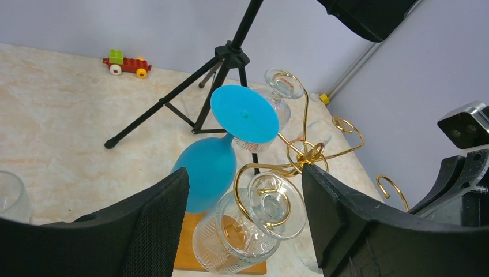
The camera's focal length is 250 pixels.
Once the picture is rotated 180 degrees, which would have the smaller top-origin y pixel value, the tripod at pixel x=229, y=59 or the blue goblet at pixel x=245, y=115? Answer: the blue goblet
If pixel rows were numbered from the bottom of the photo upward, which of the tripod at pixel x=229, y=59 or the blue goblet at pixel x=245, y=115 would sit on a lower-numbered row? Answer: the blue goblet
